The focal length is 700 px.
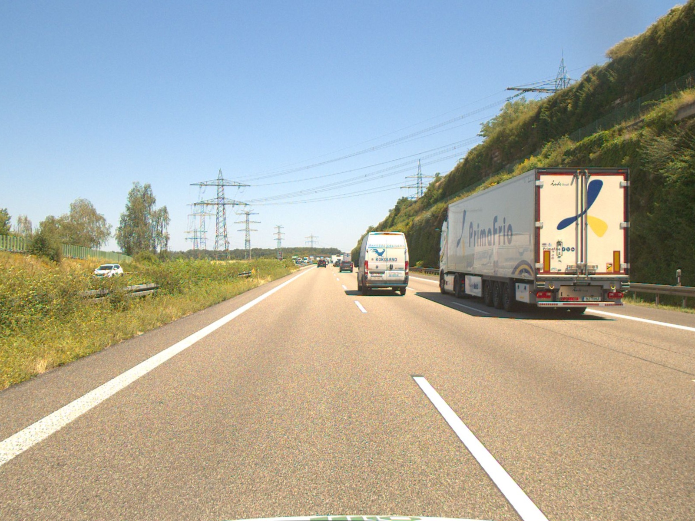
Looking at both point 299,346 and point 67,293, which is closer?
point 299,346

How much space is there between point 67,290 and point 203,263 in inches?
590

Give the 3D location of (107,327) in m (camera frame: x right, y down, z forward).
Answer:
(-4.57, 1.21, 13.22)

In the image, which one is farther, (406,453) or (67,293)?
(67,293)

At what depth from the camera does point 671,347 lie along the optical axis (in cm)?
1294

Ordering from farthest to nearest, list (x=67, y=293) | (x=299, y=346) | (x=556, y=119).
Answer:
(x=556, y=119) > (x=67, y=293) > (x=299, y=346)

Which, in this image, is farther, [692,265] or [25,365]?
[692,265]

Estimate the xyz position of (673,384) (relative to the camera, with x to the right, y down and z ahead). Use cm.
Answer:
(411, 149, 897)

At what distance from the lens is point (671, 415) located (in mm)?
7170

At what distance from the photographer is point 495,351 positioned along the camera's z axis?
39.4 feet

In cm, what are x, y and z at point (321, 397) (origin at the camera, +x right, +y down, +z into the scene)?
(-30, 148, 795)

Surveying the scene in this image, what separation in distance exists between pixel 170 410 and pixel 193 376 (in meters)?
2.05

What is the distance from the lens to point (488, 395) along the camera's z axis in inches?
322

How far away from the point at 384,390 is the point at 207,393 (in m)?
2.08

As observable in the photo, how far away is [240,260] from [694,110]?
26.6m

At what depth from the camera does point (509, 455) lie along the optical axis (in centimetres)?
573

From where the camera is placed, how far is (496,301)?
2405 cm

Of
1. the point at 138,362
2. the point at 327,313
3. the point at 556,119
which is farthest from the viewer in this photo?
the point at 556,119

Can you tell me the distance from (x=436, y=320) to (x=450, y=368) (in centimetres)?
833

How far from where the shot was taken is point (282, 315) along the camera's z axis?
19452mm

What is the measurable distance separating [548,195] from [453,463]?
14.0m

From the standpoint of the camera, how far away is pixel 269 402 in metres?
7.56

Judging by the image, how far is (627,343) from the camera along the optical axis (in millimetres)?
13534
